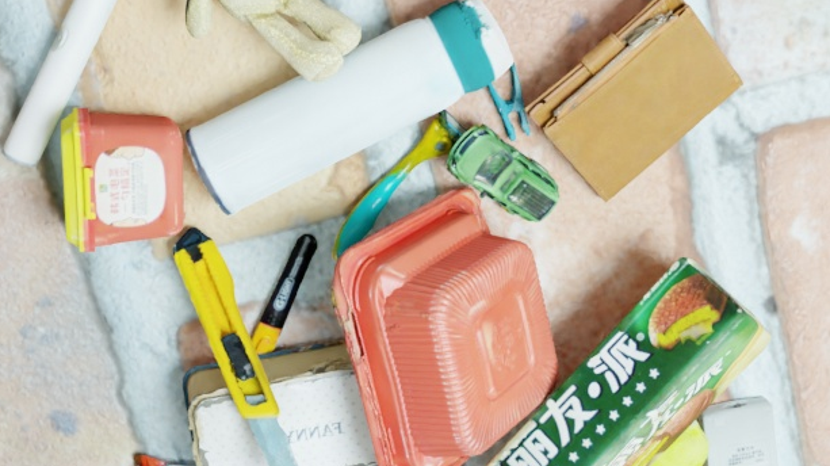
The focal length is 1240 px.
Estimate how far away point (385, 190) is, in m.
0.87
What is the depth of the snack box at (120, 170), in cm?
84.7
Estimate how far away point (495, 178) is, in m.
0.86
